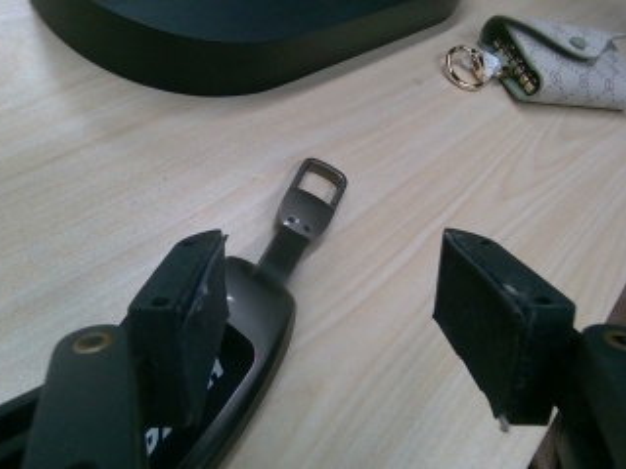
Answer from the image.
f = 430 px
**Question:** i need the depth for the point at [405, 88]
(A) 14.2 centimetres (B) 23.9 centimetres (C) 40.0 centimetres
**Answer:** (B) 23.9 centimetres

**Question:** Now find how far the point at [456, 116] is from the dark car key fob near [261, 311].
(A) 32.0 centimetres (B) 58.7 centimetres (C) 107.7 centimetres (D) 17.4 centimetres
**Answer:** (D) 17.4 centimetres

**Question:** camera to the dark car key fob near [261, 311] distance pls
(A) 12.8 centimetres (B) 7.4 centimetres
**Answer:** (A) 12.8 centimetres

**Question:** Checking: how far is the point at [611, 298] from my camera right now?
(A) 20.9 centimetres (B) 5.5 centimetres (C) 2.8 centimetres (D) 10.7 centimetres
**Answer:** (A) 20.9 centimetres

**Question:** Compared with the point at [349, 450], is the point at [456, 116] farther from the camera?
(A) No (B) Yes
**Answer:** (B) Yes

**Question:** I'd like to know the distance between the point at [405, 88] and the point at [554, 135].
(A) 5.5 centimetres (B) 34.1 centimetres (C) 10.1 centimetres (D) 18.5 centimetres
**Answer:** (C) 10.1 centimetres

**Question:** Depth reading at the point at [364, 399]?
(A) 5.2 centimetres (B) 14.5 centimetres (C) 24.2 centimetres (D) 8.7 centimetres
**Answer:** (B) 14.5 centimetres

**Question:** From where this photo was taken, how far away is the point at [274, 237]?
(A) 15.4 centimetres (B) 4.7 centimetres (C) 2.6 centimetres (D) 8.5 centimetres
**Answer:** (A) 15.4 centimetres

